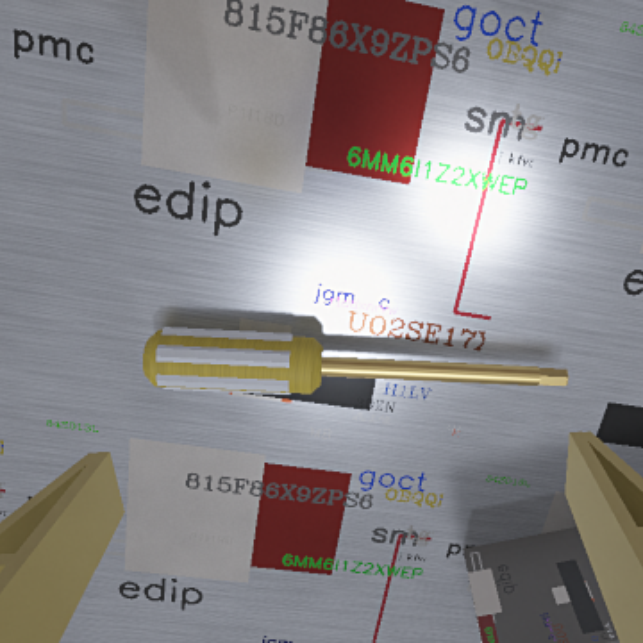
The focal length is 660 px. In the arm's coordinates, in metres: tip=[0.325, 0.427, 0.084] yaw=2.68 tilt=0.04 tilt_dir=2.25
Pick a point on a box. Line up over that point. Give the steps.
Box: at (567, 595)
Going straight down, the gripper lands at: (348, 258)
Offset right in the image ≈ 0.070 m
Offset up in the image ≈ -0.119 m
Image right, in the arm's axes = (cos(yaw), sin(yaw)) = (cos(2.68), sin(2.68)) = (-0.895, 0.445)
Image up, in the arm's axes = (-sin(yaw), cos(yaw)) = (-0.445, -0.895)
Move = offset right * image right + offset up * image up = 0.070 * (-0.895, 0.445) + (-0.119) * (-0.445, -0.895) = (-0.010, 0.138) m
New position = tip + move = (0.325, 0.427) + (-0.010, 0.138) = (0.315, 0.565) m
Length of the move = sqrt((-0.010)^2 + 0.138^2) = 0.138 m
Already lined up (within 0.02 m)? 0.138 >= 0.02, so no
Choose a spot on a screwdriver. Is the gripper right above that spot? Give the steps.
Screwdriver: at (299, 365)
Going straight down, the gripper lands at: (348, 258)
Offset right in the image ≈ -0.017 m
Offset up in the image ≈ -0.029 m
Image right, in the arm's axes = (cos(yaw), sin(yaw)) = (cos(2.68), sin(2.68)) = (-0.895, 0.445)
Image up, in the arm's axes = (-sin(yaw), cos(yaw)) = (-0.445, -0.895)
Move = offset right * image right + offset up * image up = -0.017 * (-0.895, 0.445) + (-0.029) * (-0.445, -0.895) = (0.028, 0.018) m
New position = tip + move = (0.325, 0.427) + (0.028, 0.018) = (0.353, 0.445) m
Length of the move = sqrt(0.028^2 + 0.018^2) = 0.033 m
Lined up (within 0.02 m)? 0.033 >= 0.02, so no
